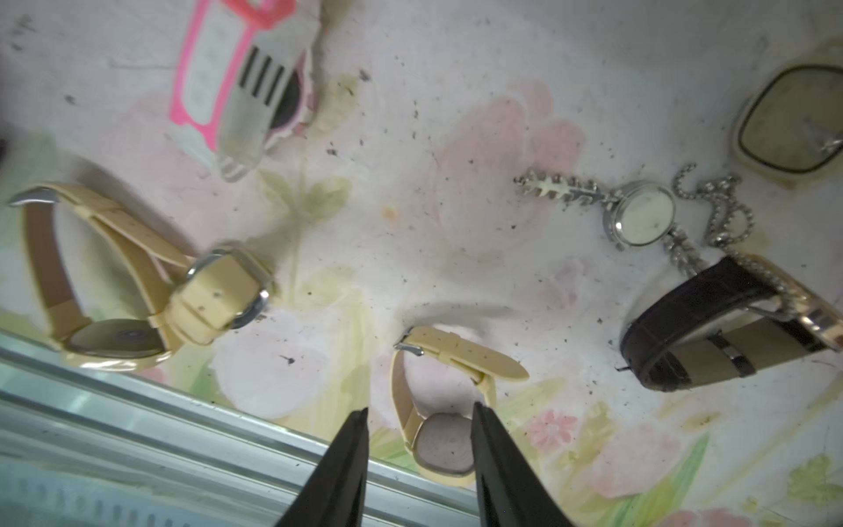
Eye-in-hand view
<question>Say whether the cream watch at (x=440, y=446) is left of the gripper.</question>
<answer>No.</answer>
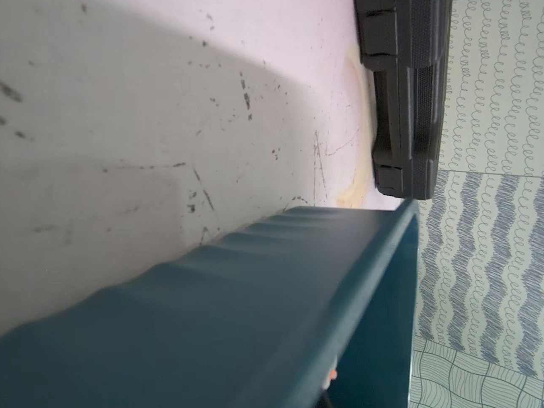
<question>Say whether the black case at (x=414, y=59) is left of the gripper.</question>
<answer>No.</answer>
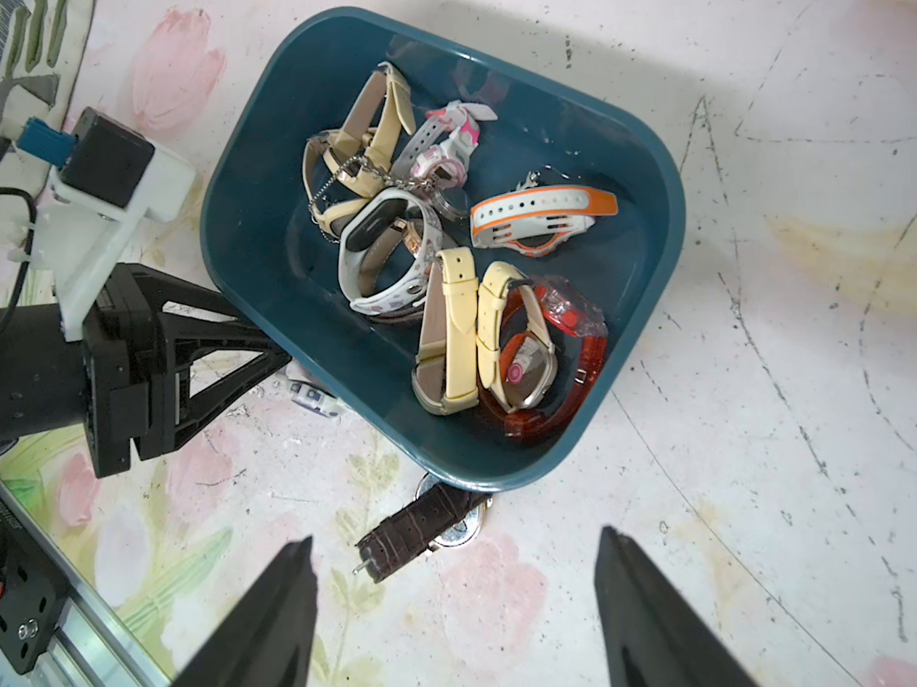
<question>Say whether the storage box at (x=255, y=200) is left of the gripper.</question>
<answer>Yes.</answer>
